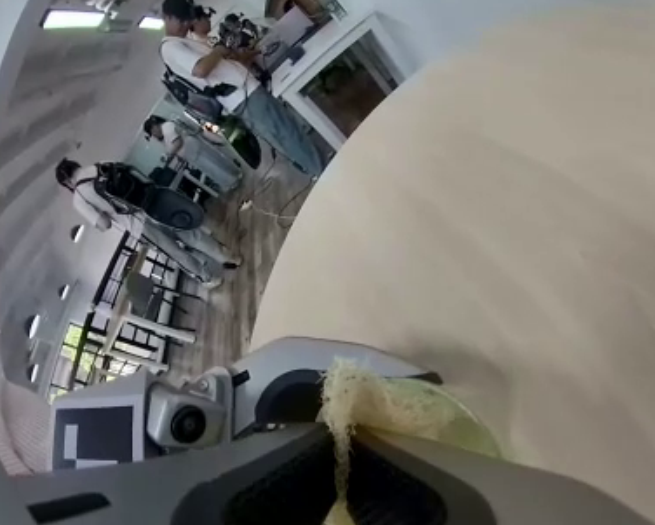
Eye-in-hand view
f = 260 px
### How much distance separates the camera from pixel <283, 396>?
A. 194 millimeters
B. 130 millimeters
B.

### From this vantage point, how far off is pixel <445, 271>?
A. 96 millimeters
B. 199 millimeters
B.

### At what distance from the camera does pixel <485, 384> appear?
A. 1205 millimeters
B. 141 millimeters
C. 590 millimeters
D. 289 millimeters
B.

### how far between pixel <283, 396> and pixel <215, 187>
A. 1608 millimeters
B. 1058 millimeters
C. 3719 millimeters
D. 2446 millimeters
C.

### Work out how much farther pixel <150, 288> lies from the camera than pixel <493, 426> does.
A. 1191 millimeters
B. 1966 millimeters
B.

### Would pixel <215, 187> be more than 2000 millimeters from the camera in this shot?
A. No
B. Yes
B.

